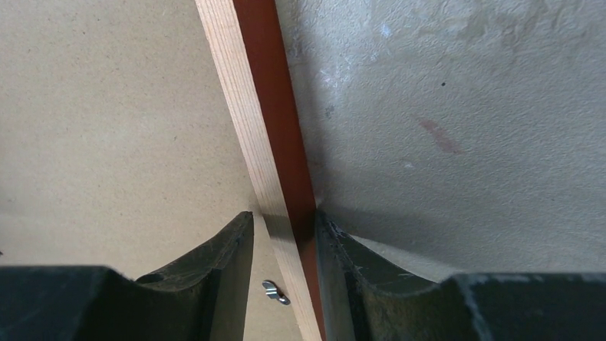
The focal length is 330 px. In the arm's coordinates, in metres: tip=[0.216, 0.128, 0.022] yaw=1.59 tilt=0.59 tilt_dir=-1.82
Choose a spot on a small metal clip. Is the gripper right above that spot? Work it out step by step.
Small metal clip: pixel (272, 292)
Going straight down, the gripper lands at: (282, 220)
Error right in the picture ≈ -0.009 m
Error up in the picture ≈ -0.072 m
Picture right, in the arm's axes = (cos(yaw), sin(yaw)) = (cos(1.59), sin(1.59)) = (-0.019, 1.000)
Picture up, in the arm's axes = (-sin(yaw), cos(yaw)) = (-1.000, -0.019)
Move = error right * picture right + error up * picture up = -0.009 * (-0.019, 1.000) + (-0.072) * (-1.000, -0.019) = (0.072, -0.008) m
New position = tip + move = (0.216, 0.128) + (0.072, -0.008) = (0.288, 0.120) m
Length of the move = sqrt(0.072^2 + (-0.008)^2) = 0.072 m
Lined up (within 0.02 m)? 0.072 >= 0.02, so no
